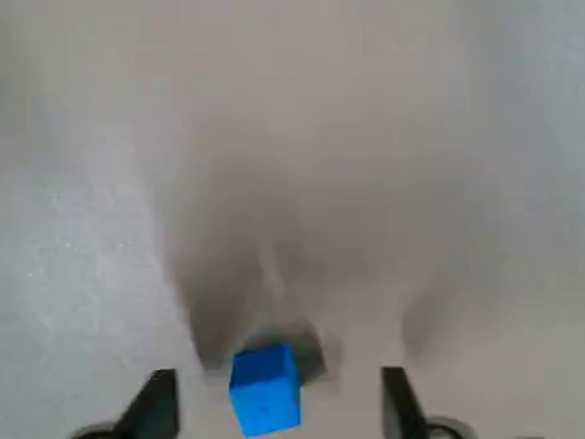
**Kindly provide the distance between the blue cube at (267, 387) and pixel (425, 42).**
Looks like 4.5 in.

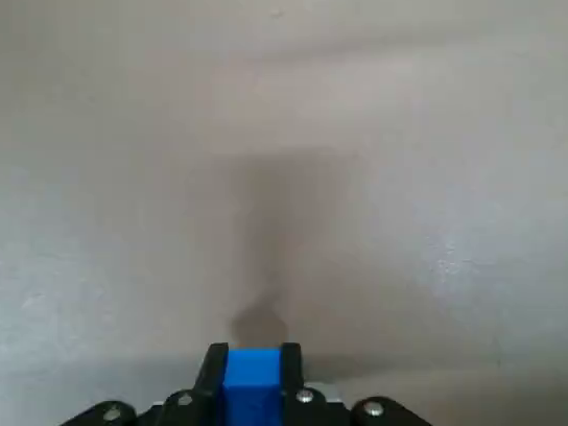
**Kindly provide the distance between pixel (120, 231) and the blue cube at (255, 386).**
Looks like 2.9 in.

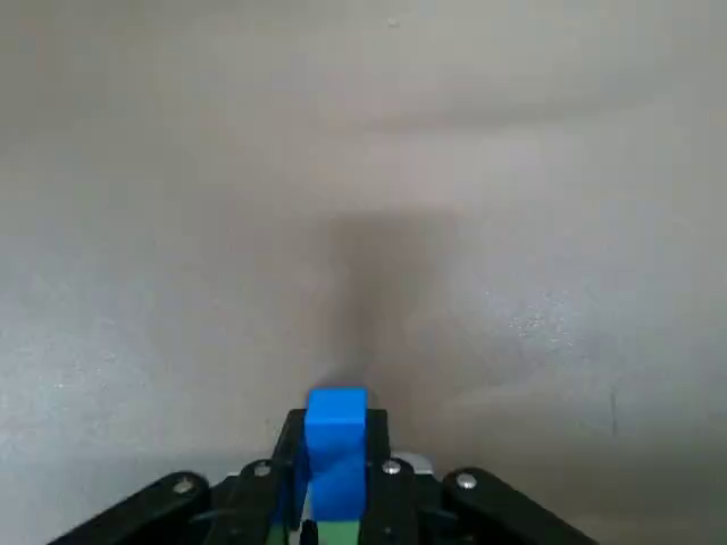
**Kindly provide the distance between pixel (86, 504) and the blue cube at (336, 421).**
Looks like 4.5 in.

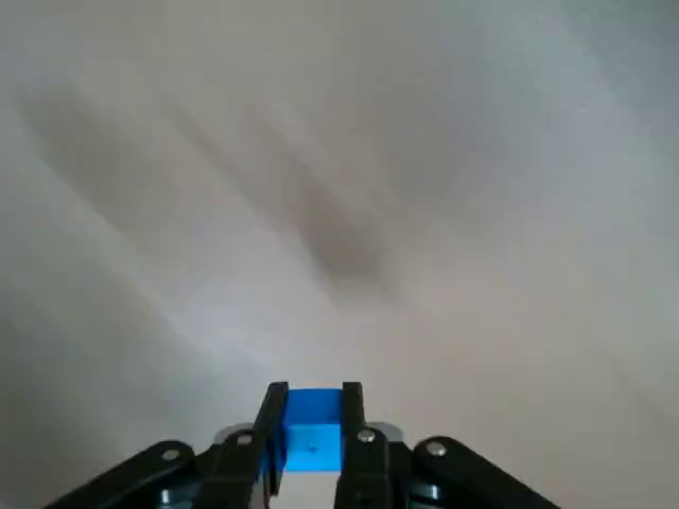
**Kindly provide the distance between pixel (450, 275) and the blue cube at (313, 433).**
Looks like 4.8 in.

